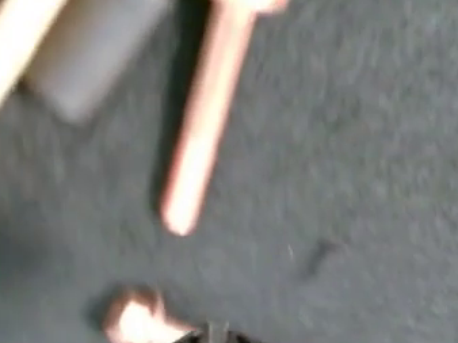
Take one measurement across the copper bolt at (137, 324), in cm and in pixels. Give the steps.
Real span ≈ 2.1 cm
Endpoints: (111, 342), (164, 307)
Span in pixels = √((164 − 111)² + (342 − 307)²) = 64 px
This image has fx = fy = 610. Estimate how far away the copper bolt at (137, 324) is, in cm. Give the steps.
Distance from the camera = focal length × real span / span in pixels = 610 × 2.1 / 64 = 20.0 cm
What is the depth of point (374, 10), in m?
0.147
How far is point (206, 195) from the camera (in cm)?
16.8
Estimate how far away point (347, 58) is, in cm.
15.2
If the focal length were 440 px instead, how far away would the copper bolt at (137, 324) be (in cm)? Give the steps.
Distance from the camera = focal length × real span / span in pixels = 440 × 2.1 / 64 = 14.4 cm
